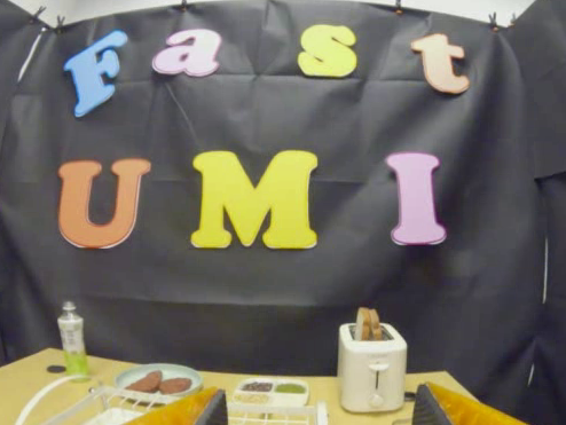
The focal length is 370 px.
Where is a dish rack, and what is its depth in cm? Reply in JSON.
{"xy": [108, 407], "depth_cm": 52.3}
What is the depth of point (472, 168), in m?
1.05
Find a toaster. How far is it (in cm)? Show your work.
Position in the image: (372, 357)
Edges: (338, 367), (405, 367)
Span in the image = 405 - 338 = 67 px
True span: about 12.4 cm
Depth = focal length * true span / span in the image = 370 * 12.4 / 67 = 68.5 cm
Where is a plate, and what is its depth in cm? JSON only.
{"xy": [168, 369], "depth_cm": 81.7}
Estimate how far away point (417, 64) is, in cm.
106.5
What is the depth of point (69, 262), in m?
0.91
